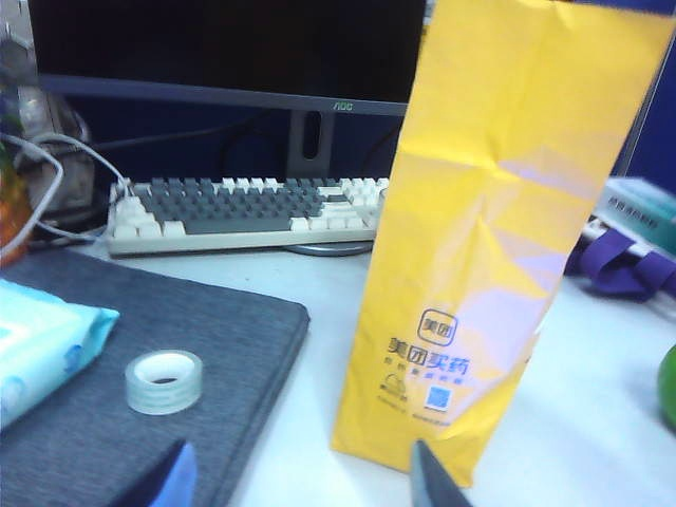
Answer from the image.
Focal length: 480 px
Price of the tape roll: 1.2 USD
> Which is nearer to the camera, would you say: the keyboard @ column 243, row 209 or the grey mat @ column 158, row 423? Use a full sentence.
Of the keyboard @ column 243, row 209 and the grey mat @ column 158, row 423, the shallower in depth is the grey mat.
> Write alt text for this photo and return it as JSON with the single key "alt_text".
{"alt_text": "A yellow paper bag on a white desk beside a dark grey mat holding a roll of tape, with a keyboard and monitor behind."}
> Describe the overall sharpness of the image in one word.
Soft
> how far between the tape roll @ column 164, row 381 and the keyboard @ column 243, row 209
I need it in millimeters. Use a full sentence.
The vector from the tape roll @ column 164, row 381 to the keyboard @ column 243, row 209 has a length of 300 mm.
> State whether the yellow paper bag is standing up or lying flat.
Standing up
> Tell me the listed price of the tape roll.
The tape roll is listed at 1.2 USD.
